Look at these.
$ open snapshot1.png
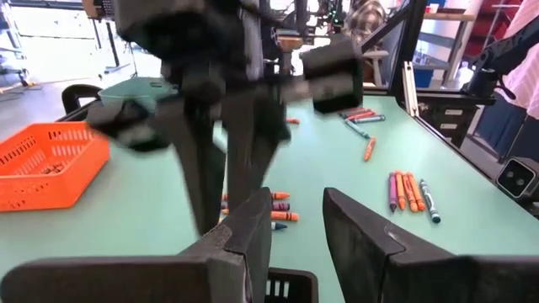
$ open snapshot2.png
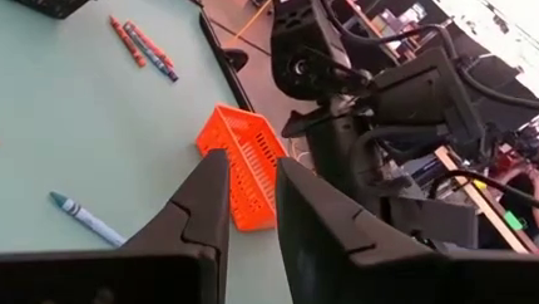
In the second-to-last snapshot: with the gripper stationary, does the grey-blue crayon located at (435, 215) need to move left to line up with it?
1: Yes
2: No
1
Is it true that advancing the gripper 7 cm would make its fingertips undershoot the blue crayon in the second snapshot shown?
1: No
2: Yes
2
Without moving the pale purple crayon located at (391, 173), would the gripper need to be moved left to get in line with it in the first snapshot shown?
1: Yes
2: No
2
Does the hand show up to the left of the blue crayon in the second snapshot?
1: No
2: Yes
1
